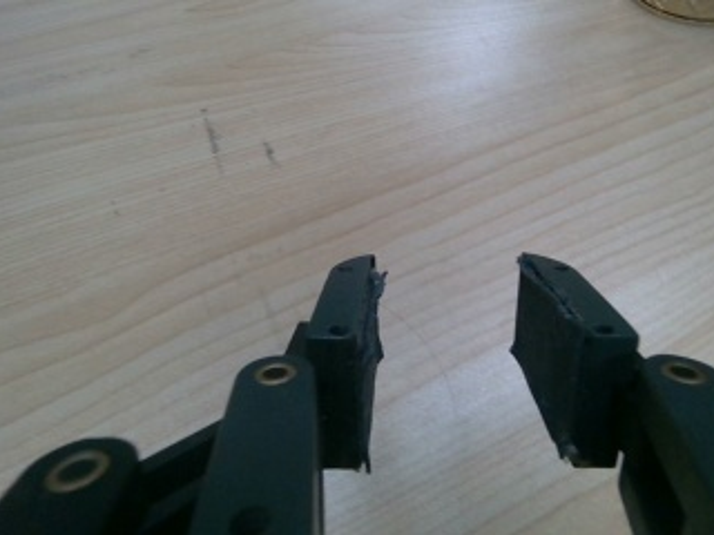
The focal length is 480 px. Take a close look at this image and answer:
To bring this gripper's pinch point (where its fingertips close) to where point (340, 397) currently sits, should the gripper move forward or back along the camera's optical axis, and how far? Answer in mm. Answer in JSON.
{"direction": "back", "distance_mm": 33}

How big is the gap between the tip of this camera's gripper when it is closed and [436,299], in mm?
54

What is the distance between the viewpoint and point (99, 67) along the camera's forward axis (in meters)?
0.240

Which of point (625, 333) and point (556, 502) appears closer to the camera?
point (625, 333)

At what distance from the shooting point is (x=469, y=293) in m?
0.165

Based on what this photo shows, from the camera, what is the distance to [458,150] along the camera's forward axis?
200 millimetres

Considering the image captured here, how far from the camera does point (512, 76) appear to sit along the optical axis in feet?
0.726

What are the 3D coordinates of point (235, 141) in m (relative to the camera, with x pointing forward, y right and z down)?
(0.209, -0.051, -0.053)

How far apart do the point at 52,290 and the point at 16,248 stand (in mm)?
26

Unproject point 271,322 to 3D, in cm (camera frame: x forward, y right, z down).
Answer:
(16.4, -2.8, 1.8)

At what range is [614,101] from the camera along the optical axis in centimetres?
20.9

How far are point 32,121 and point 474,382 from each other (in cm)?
21.7

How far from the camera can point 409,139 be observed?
0.204 m

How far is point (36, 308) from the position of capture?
17.3 centimetres

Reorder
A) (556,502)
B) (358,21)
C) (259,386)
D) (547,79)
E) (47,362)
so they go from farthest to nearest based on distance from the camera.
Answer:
(358,21), (547,79), (47,362), (556,502), (259,386)

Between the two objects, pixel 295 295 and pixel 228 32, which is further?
pixel 228 32

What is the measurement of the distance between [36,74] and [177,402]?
18.5 centimetres

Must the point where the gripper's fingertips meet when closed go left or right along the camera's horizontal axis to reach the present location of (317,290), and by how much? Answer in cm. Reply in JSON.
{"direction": "left", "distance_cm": 3.3}

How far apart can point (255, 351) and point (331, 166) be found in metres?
0.082

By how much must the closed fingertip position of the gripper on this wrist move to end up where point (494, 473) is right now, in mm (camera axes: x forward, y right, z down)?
(23, 20, 52)

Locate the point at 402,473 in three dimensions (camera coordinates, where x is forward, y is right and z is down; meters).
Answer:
(0.137, 0.013, 0.059)

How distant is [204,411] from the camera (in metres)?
0.150

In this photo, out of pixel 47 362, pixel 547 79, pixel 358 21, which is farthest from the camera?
pixel 358 21

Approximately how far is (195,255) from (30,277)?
5.8 centimetres

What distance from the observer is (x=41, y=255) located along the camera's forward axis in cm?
18.4

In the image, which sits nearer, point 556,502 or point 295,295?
point 556,502

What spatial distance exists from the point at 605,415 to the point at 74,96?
25.1 centimetres
